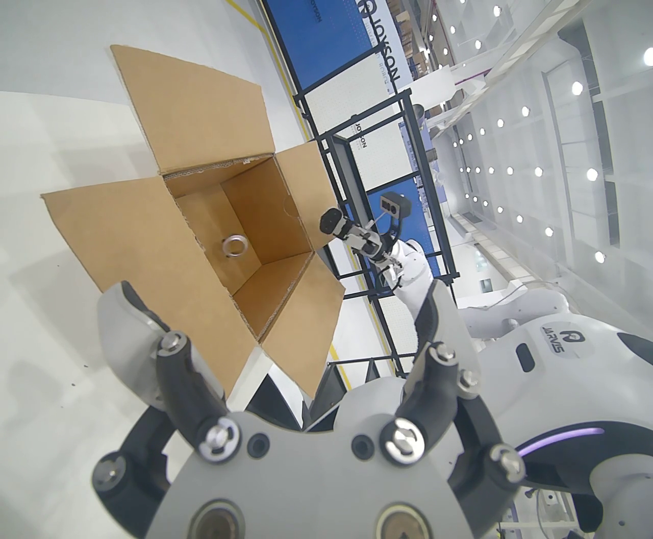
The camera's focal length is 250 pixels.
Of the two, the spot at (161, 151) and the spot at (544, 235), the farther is the spot at (544, 235).
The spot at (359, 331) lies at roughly 301.2 centimetres from the camera.
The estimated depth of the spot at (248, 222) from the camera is 58.8 centimetres.
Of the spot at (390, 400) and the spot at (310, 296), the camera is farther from the spot at (390, 400).
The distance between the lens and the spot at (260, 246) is 61.1 centimetres.
